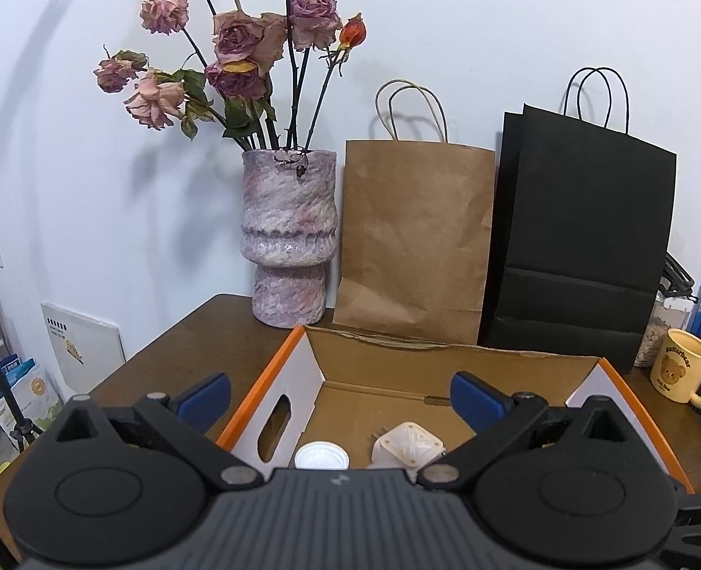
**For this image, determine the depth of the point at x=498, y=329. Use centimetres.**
41.5 cm

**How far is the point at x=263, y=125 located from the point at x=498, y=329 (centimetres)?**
41.6 cm

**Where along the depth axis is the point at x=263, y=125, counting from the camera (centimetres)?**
42.9 cm

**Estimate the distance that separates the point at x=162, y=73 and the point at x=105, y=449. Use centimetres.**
41.1 cm

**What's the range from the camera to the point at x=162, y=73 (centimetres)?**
30.3 cm

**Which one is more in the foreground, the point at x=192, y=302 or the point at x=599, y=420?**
the point at x=599, y=420

